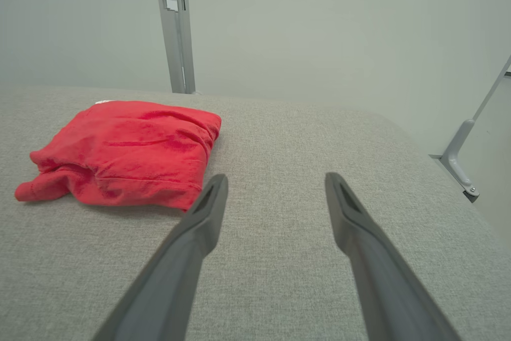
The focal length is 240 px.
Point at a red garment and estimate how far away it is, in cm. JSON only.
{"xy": [127, 156], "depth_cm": 22.7}
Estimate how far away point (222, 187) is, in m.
0.103
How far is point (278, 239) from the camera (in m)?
0.222
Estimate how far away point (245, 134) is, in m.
0.347
